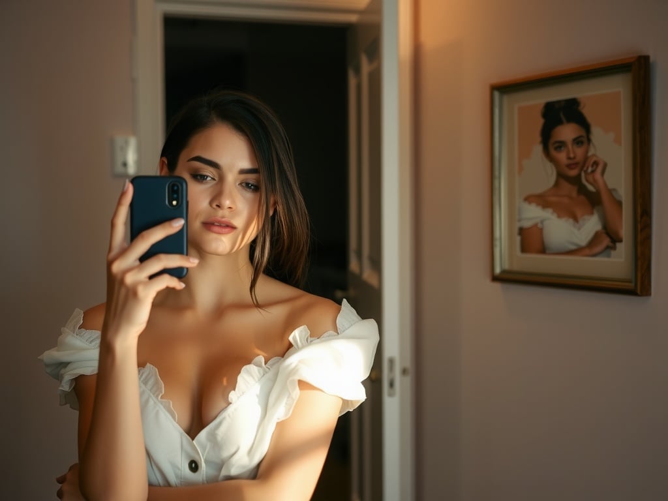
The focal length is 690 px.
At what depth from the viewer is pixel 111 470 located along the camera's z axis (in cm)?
101

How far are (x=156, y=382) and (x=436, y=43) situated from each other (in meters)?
1.50

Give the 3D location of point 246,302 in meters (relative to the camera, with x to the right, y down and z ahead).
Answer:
(-0.17, 0.10, 1.37)

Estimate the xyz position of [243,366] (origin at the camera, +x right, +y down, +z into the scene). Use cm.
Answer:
(-16, 21, 124)

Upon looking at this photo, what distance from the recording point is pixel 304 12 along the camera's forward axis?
2.30 metres

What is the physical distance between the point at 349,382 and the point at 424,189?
121 cm

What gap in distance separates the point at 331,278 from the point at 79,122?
83.3 inches

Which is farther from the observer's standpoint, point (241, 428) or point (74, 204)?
point (74, 204)

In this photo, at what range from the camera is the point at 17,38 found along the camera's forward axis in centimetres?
209

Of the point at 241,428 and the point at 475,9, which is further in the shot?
the point at 475,9

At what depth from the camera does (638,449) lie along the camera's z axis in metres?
1.63

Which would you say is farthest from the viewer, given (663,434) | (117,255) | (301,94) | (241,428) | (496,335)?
(301,94)

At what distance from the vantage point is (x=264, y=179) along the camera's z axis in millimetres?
1233

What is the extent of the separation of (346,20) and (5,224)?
4.21 feet

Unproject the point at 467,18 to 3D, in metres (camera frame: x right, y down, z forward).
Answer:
(0.41, -0.71, 2.11)

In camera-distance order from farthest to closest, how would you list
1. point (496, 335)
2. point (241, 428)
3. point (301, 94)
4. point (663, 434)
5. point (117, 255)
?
point (301, 94) > point (496, 335) > point (663, 434) > point (241, 428) > point (117, 255)

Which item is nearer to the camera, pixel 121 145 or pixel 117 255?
pixel 117 255

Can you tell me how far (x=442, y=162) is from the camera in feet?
7.30

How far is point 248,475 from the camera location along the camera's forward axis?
46.7 inches

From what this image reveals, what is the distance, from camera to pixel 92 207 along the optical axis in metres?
2.16

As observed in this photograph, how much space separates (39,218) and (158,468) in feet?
3.98

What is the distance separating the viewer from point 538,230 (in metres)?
1.91

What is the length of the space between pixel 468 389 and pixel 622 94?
1001 mm
